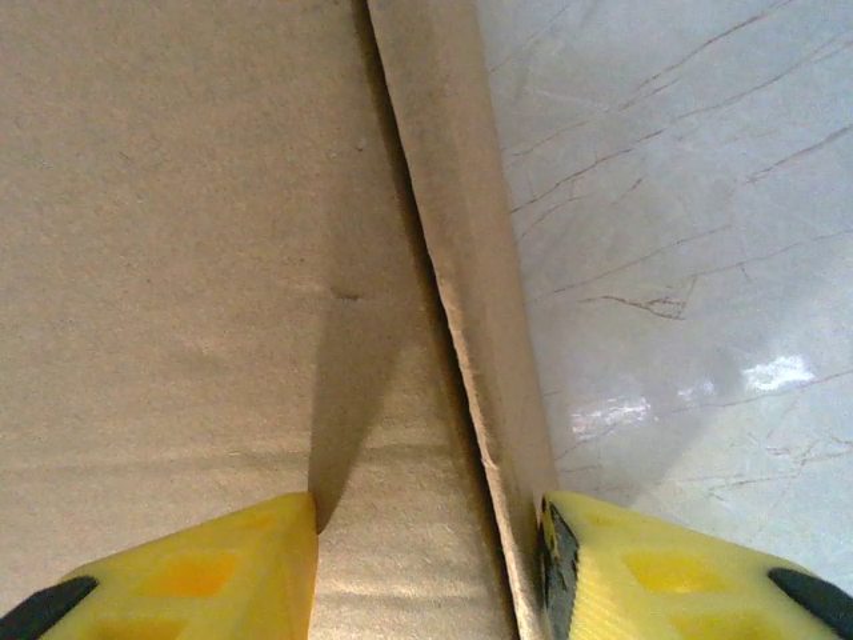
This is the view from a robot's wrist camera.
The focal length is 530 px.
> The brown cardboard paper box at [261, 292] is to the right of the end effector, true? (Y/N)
N
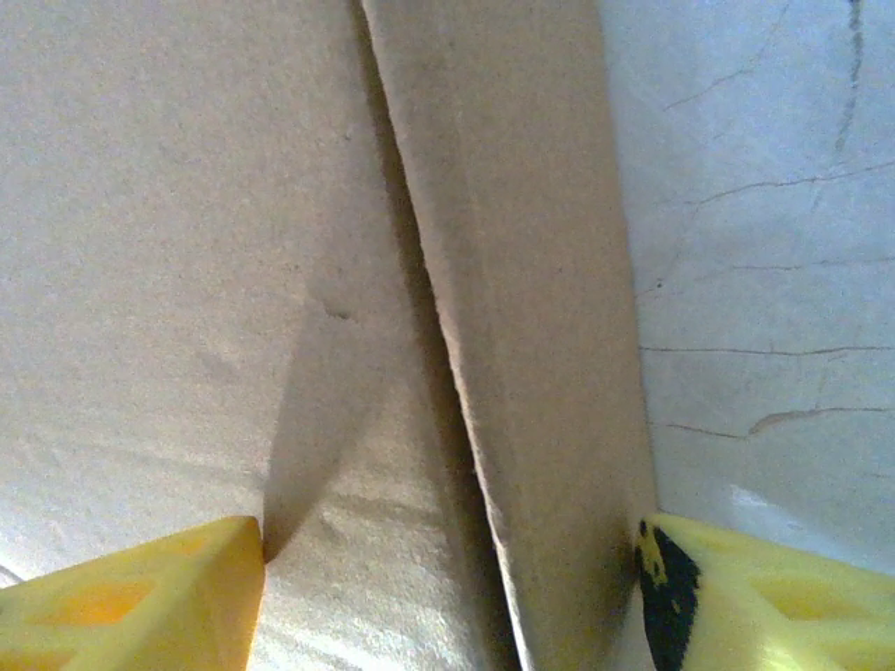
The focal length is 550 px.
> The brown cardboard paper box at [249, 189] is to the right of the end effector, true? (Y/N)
N
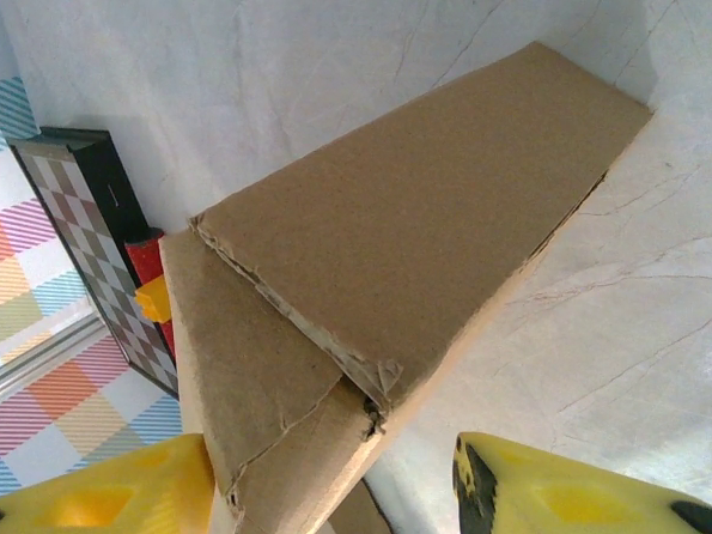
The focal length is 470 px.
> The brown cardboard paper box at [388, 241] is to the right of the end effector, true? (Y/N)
Y
